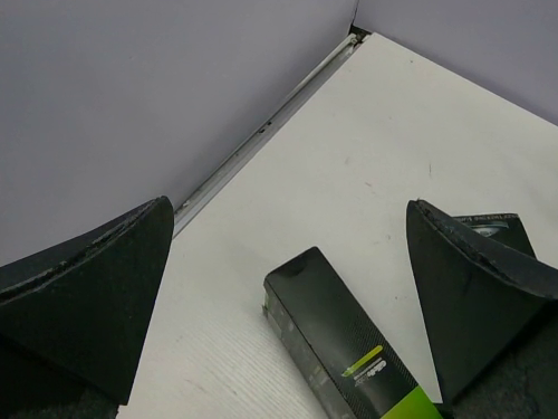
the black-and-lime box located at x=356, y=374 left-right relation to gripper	right
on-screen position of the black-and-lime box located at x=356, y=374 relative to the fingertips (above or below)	below
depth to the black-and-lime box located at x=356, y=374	0.331 m
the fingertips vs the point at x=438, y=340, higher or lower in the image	higher
